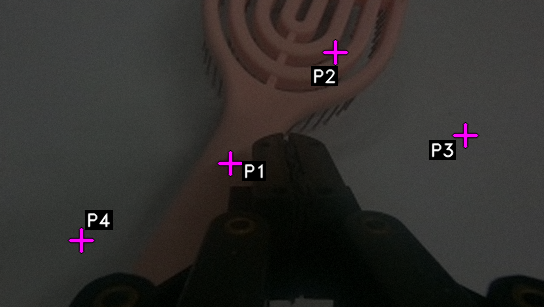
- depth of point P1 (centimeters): 10
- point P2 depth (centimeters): 14
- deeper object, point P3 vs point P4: point P3
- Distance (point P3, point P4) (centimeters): 16
